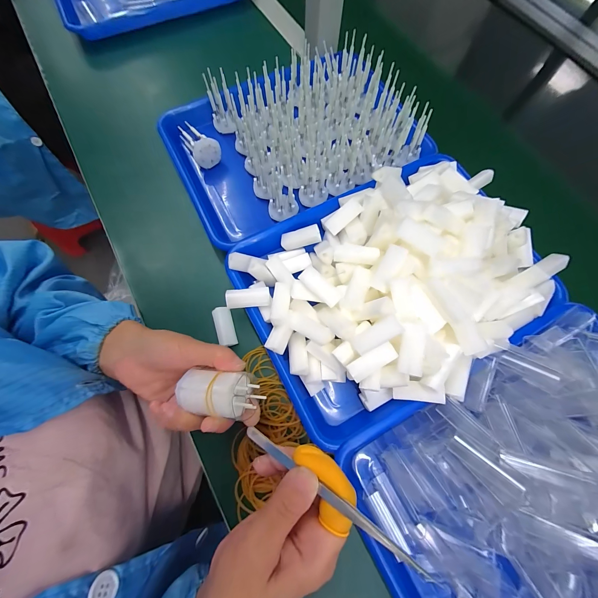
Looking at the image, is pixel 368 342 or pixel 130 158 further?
pixel 130 158

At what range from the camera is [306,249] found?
0.32 meters

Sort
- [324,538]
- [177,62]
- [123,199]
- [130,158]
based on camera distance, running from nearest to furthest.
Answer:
[324,538], [177,62], [130,158], [123,199]

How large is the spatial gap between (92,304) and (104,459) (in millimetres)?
153

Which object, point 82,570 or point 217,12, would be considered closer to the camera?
point 82,570

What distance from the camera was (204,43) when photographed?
0.48 meters

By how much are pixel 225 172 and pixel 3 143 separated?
0.71 meters

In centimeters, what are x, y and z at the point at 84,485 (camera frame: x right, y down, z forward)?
(-16.4, 14.3, 20.4)

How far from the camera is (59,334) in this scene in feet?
0.89

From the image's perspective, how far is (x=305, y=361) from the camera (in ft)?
0.87

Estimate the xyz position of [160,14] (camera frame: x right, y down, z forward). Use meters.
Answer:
(-0.258, -0.531, 0.499)

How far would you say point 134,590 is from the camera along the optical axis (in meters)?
0.21

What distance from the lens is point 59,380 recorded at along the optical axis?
211 millimetres

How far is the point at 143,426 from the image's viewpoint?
0.29m

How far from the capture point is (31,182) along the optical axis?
0.75 metres

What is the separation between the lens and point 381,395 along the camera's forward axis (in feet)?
0.91

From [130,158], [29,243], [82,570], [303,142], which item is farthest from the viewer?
[130,158]

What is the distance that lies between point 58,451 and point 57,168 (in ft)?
2.93

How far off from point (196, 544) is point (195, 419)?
0.18 metres

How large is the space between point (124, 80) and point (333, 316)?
60.0 centimetres

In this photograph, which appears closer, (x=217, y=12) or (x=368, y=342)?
(x=368, y=342)

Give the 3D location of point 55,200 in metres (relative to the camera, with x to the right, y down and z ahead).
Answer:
(-0.775, -0.312, 0.850)

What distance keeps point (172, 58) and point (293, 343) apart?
0.56 m
